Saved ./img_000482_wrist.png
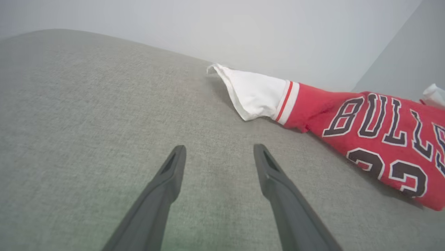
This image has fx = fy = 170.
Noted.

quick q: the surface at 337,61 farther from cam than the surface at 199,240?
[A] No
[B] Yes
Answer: B
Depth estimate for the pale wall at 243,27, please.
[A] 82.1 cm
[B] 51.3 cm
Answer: B
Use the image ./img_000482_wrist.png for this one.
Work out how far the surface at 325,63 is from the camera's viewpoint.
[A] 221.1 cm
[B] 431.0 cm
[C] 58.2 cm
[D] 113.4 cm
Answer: C
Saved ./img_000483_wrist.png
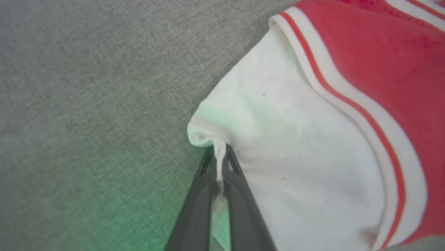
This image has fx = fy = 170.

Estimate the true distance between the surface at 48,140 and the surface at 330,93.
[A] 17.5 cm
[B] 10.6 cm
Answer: A
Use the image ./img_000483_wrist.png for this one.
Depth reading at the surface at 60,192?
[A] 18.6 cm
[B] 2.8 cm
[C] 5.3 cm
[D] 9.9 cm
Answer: D
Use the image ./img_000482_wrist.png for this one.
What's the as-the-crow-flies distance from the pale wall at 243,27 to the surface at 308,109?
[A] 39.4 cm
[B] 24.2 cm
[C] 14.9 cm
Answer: A
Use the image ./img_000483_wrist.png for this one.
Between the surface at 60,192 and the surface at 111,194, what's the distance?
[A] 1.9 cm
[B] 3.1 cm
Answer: B
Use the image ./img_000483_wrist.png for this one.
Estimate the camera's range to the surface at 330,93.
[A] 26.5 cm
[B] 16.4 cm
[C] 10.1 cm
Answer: C
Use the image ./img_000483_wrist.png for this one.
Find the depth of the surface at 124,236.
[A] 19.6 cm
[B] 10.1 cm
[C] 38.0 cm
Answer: B
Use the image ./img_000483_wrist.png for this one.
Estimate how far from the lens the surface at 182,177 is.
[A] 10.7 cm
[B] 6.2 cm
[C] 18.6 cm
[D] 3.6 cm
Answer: A
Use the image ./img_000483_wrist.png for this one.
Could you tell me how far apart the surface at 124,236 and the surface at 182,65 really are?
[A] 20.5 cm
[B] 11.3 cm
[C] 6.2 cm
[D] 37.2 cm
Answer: B
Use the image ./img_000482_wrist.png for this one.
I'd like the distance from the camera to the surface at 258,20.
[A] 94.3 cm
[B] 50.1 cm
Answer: B
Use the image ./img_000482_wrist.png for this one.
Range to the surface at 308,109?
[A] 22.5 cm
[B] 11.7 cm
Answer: A
